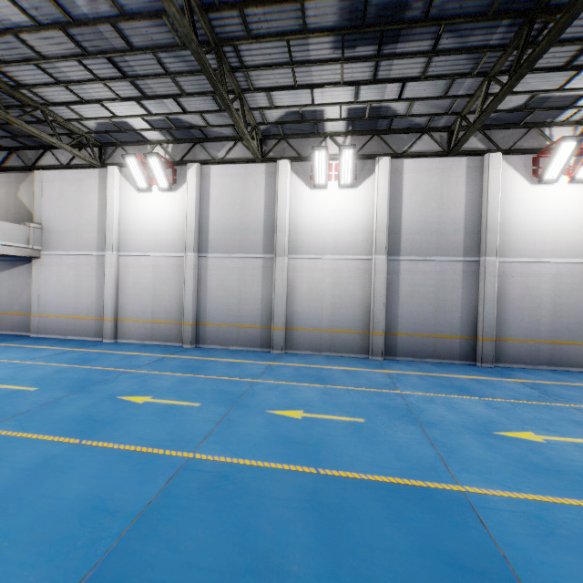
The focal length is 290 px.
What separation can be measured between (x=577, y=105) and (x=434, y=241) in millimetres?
6128

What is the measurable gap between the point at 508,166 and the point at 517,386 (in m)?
8.04

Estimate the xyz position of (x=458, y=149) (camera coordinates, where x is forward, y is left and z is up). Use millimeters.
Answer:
(10727, -6151, 5212)

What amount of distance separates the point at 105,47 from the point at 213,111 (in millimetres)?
3511

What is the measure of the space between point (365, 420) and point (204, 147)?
41.0 feet

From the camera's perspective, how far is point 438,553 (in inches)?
119

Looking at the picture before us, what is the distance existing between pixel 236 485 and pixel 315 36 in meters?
9.82

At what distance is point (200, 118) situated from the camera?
1131cm

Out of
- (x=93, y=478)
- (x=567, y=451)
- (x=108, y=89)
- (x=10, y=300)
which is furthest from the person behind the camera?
(x=10, y=300)

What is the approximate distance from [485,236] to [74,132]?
57.3 feet

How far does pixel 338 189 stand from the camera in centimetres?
1193

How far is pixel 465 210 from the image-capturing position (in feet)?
36.8

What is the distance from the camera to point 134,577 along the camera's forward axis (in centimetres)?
268

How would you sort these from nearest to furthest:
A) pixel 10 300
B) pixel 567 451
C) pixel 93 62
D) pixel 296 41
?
1. pixel 567 451
2. pixel 296 41
3. pixel 93 62
4. pixel 10 300

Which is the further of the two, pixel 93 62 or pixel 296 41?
pixel 93 62

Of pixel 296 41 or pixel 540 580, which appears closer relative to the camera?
pixel 540 580

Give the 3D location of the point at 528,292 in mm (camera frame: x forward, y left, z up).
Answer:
(10914, -8885, -51)

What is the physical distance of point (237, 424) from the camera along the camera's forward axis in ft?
18.8

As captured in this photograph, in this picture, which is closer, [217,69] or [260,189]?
[217,69]

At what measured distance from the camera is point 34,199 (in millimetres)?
14008

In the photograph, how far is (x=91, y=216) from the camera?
13594 millimetres

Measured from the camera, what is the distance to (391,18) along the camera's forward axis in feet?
22.7

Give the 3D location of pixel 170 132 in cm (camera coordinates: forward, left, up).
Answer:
(1236, 512, 674)
